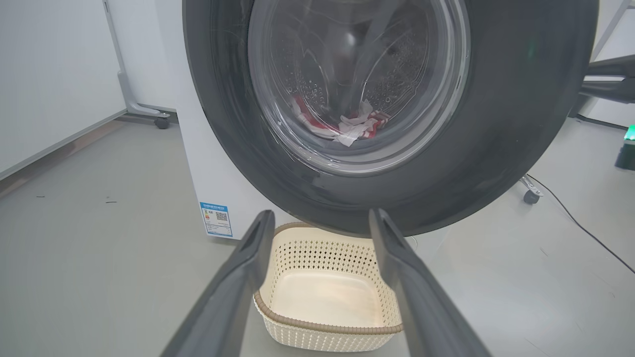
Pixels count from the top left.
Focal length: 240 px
Question: The clothes at (355, 126) is how far from the camera (m)?
Answer: 0.436 metres

Question: The small blue sticker at (217, 219) is how far from the camera (m)?
Answer: 0.528 metres

Question: The basket at (318, 325) is how far from the camera (m)?
Answer: 0.324 metres

